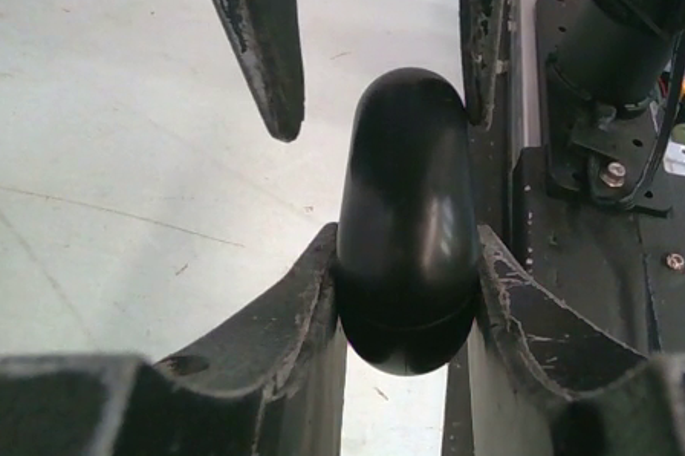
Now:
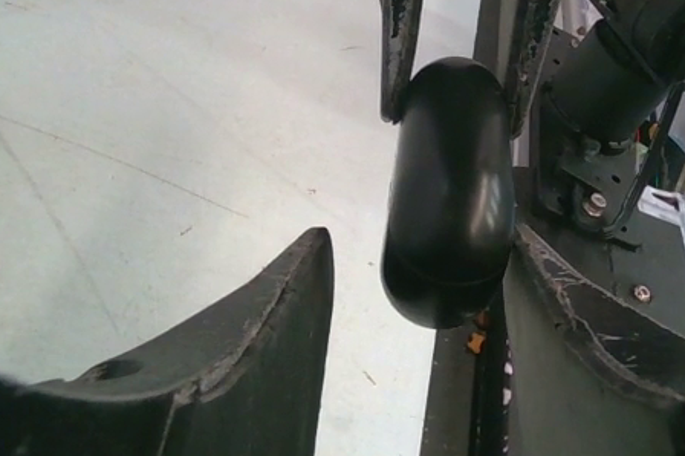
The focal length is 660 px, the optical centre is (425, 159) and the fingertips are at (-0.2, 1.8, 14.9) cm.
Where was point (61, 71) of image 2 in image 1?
[49, 130]
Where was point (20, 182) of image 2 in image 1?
[14, 248]
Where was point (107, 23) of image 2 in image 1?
[91, 75]
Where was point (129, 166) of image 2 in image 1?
[120, 213]
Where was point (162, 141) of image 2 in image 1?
[152, 183]
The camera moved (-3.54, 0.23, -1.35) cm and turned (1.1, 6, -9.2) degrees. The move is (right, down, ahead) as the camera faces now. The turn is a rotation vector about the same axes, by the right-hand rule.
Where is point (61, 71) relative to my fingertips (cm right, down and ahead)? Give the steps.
Match in image 1: (49, 130)
Lens distortion: small
Corrected for the turn = (49, 130) rotated by (-1.1, -6, 9.2) degrees = (-38, 72)
Shift in x = -38 - 61 = -99 px
Pixels from centre = -38 - 425 = -463 px
Depth = (focal length * move right - pixels from centre * move ahead) / shift = (660 * (-3.54) - (-463) * (-1.35)) / (-99) = (-2336.4 - 625.05) / (-99) = -2961.45 / (-99) = 29.9 cm
Right of the camera = (x - centre x) * depth / focal length = (61 - 425) * 29.9 / 660 = -16.5 cm
Down from the camera = (y - centre y) * depth / focal length = (71 - 159) * 29.9 / 660 = -4.0 cm
From the fingertips = (right, down, depth) - fingertips = (-16.5, -4.0, 29.9) - (-0.2, 1.8, 14.9) = (-16.3, -5.8, 15.0) cm
Between the fingers? no
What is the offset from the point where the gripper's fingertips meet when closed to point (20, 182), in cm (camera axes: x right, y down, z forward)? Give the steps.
Match in image 1: (14, 248)
Lens distortion: small
Corrected for the turn = (14, 248) rotated by (-1.1, -6, 9.2) degrees = (-101, 190)
Shift in x = -101 - 20 = -121 px
Pixels from centre = -101 - 425 = -526 px
Depth = (focal length * move right - pixels from centre * move ahead) / shift = (660 * (-3.54) - (-526) * (-1.35)) / (-121) = (-2336.4 - 710.1) / (-121) = -3046.5 / (-121) = 25.2 cm
Right of the camera = (x - centre x) * depth / focal length = (20 - 425) * 25.2 / 660 = -15.5 cm
Down from the camera = (y - centre y) * depth / focal length = (182 - 159) * 25.2 / 660 = 0.9 cm
From the fingertips = (right, down, depth) - fingertips = (-15.5, 0.9, 25.2) - (-0.2, 1.8, 14.9) = (-15.3, -0.9, 10.3) cm
Between the fingers? no
